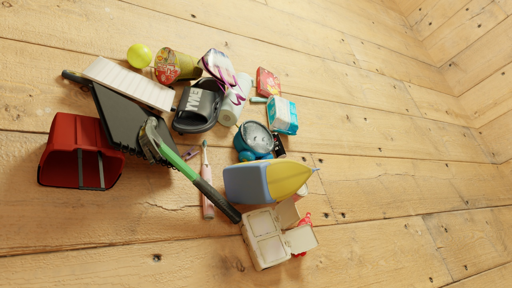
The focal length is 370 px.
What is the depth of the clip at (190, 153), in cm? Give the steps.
Edges: (181, 156), (195, 146)
Physical size ≈ 4.5 cm
Size in the image = √((195 - 181)² + (156 - 146)²) = 17 px
Depth = focal length × physical size / size in the image = 370 × 4.5 / 17 = 97.9 cm
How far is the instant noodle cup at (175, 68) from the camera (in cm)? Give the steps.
Edges: (154, 70), (203, 70)
Physical size ≈ 13.9 cm
Size in the image = 203 - 154 = 49 px
Depth = focal length × physical size / size in the image = 370 × 13.9 / 49 = 105.0 cm
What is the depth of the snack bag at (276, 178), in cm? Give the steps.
Edges: (222, 178), (319, 169)
Physical size ≈ 24.8 cm
Size in the image = √((319 - 222)² + (178 - 169)²) = 97 px
Depth = focal length × physical size / size in the image = 370 × 24.8 / 97 = 94.6 cm
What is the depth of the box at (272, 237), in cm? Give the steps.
Edges: (248, 251), (312, 226)
Physical size ≈ 16.9 cm
Size in the image = √((312 - 248)² + (251 - 226)²) = 69 px
Depth = focal length × physical size / size in the image = 370 × 16.9 / 69 = 90.6 cm
